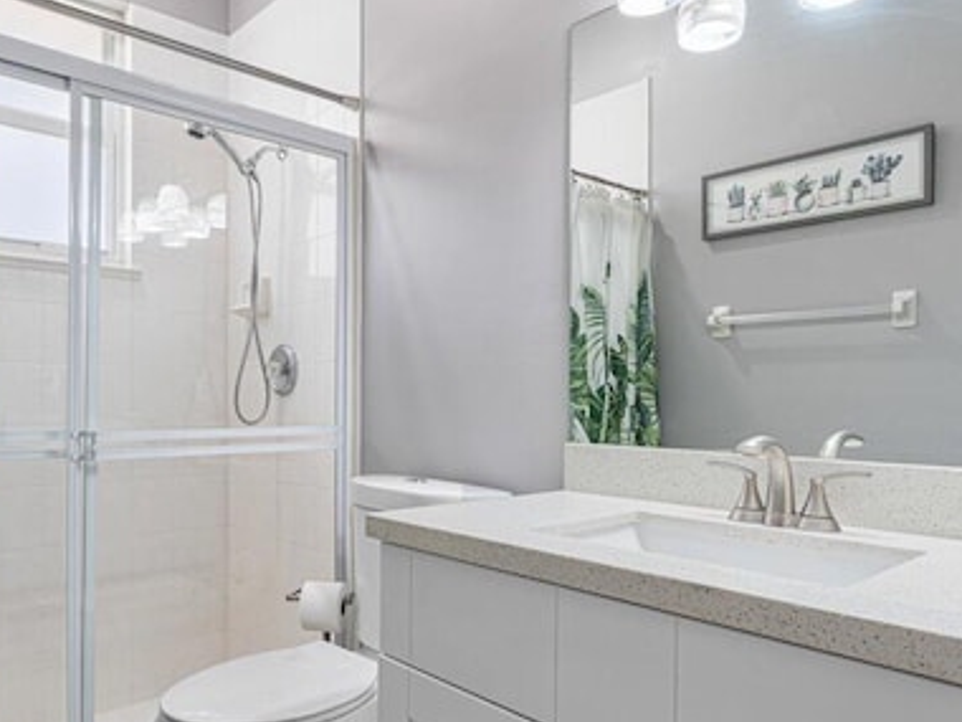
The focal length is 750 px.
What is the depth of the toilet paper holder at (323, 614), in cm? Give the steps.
Edge pixels: (284, 599), (354, 599)
Real size ≈ 19.0 cm
Apparent size = 354 - 284 = 70 px
Depth = focal length · real size / apparent size = 750 · 19.0 / 70 = 203.6 cm
